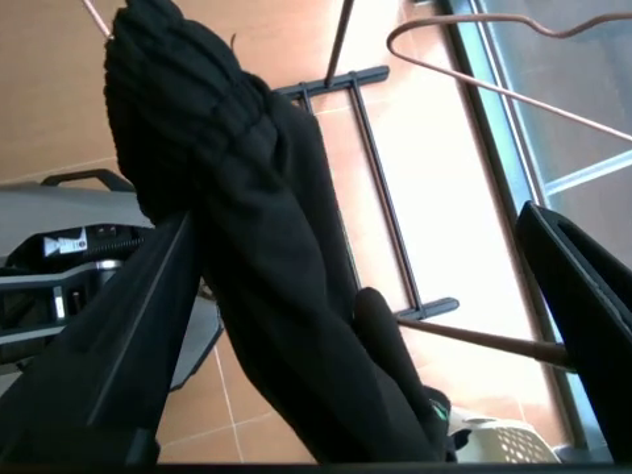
[INFO] the point at (560, 131) z-depth: 4 ft.
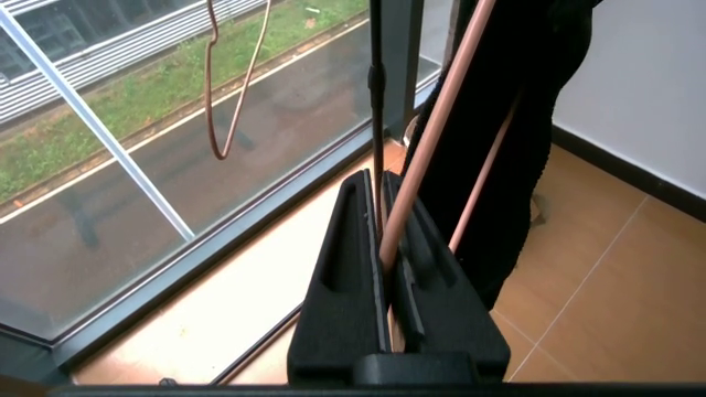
[INFO] the point at (605, 271) z-depth: 4 ft.
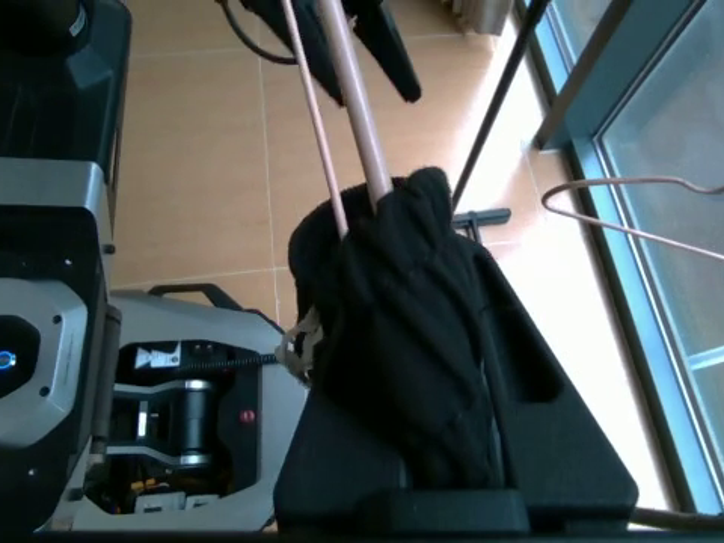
[INFO] the point at (260, 138) z-depth: 5 ft.
